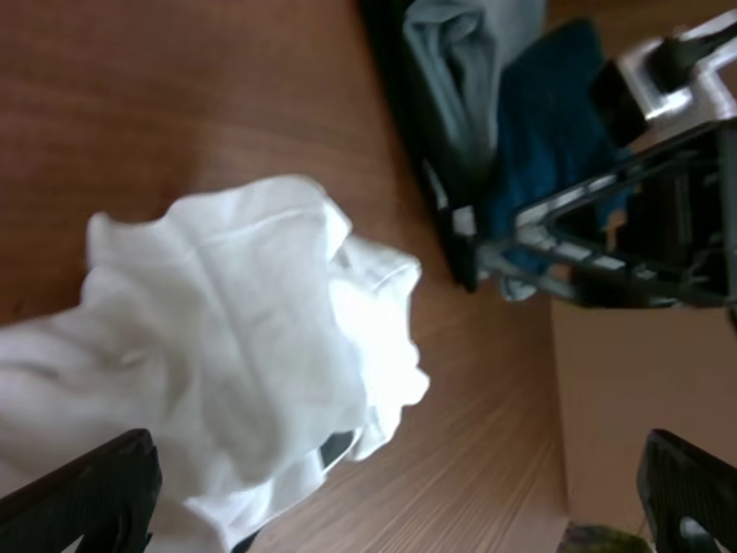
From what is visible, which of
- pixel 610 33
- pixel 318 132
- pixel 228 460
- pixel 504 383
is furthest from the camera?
pixel 610 33

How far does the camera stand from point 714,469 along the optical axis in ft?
0.234

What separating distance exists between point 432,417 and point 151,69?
12.64 inches

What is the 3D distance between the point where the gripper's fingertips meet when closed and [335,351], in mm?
101

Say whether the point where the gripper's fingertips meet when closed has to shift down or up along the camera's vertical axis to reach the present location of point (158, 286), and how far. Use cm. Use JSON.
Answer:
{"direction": "up", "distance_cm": 3.0}

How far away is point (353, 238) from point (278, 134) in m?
0.083

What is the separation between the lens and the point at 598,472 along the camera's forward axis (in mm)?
740

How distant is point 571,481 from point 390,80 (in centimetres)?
68.0

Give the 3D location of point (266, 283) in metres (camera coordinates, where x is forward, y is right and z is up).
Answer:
(0.200, -0.040, -0.003)

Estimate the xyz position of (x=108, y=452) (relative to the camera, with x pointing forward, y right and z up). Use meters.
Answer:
(0.084, -0.042, -0.029)

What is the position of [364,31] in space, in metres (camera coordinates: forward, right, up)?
(0.372, -0.002, 0.183)

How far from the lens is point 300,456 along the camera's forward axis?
197 millimetres

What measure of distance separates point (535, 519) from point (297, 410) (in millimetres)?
564

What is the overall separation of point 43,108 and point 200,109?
0.071 meters

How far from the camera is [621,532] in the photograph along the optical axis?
2.383 feet

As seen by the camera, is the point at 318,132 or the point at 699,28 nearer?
the point at 699,28

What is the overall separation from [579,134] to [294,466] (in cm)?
35.4

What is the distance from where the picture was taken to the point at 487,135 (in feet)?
1.294

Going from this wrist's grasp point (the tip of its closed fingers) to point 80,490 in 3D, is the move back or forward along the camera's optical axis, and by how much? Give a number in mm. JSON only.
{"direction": "back", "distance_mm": 19}

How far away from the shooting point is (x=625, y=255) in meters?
0.176

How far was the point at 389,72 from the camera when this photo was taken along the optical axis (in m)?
0.382

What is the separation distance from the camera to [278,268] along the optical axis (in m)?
0.202

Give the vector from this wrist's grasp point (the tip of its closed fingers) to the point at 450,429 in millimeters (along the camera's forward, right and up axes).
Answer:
(348, 69, -103)

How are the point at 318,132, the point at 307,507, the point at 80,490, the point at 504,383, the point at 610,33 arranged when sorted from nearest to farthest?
the point at 80,490 < the point at 307,507 < the point at 318,132 < the point at 504,383 < the point at 610,33

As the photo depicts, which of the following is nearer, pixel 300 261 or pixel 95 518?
pixel 95 518

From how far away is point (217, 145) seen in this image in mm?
253

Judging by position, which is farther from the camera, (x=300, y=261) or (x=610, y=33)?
(x=610, y=33)
